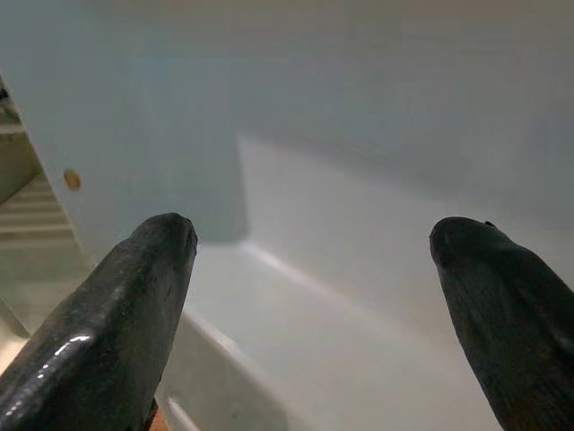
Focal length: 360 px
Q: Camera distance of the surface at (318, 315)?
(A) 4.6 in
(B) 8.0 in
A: B
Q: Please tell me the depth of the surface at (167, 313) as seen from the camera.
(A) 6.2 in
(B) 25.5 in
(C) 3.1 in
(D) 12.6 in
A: C
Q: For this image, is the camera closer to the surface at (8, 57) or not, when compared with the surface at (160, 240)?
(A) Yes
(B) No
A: B
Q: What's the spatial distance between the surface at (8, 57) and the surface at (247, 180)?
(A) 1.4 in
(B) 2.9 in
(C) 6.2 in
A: C
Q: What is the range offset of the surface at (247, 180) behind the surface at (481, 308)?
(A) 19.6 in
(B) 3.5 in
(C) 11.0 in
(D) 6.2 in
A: D
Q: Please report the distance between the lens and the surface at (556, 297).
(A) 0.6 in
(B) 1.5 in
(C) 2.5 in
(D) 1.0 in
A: C
